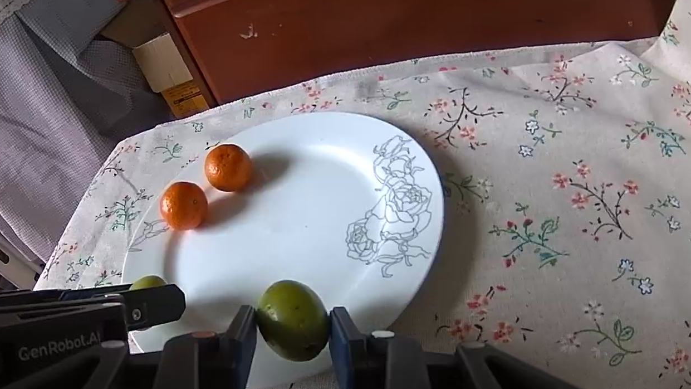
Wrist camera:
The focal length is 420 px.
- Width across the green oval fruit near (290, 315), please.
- Around 28mm.
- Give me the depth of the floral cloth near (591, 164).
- Around 200mm.
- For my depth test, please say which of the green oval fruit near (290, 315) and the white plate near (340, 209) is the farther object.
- The white plate.
